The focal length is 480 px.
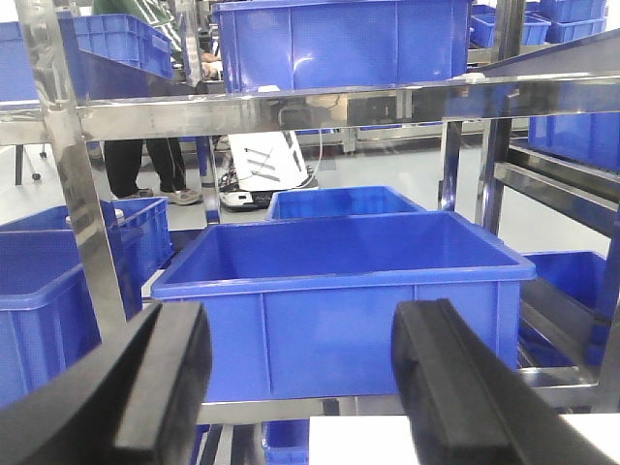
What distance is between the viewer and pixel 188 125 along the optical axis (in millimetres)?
513

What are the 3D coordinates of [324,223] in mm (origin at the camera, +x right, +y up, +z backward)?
(43, -22, -915)

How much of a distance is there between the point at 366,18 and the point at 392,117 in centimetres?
41.8

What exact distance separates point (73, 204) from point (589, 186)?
2.840 feet

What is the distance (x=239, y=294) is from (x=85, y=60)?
329 millimetres

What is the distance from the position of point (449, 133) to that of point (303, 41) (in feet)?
1.636

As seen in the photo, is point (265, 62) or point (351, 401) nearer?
point (351, 401)

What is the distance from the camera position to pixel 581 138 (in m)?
1.053

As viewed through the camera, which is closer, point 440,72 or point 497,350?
point 497,350

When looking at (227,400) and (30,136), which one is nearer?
(30,136)

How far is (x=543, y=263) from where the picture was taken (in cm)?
154.5

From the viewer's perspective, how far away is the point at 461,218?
0.849 metres

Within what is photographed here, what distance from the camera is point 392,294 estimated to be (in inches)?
23.18

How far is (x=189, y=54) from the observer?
3.709 ft

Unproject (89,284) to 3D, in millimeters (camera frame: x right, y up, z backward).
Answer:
(-252, -87, -575)

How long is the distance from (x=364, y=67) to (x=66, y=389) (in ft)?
2.846

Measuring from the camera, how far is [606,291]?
61.4 centimetres

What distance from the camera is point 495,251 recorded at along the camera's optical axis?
2.150ft

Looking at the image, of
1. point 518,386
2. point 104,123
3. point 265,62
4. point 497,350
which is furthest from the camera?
point 265,62

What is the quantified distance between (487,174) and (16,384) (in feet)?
3.490

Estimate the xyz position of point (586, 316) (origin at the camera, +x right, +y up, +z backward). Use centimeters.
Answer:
(42.9, -15.8, -73.0)

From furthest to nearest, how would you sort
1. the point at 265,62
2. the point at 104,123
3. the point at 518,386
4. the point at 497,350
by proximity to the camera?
the point at 265,62
the point at 497,350
the point at 104,123
the point at 518,386

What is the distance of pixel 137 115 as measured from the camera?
0.510 metres
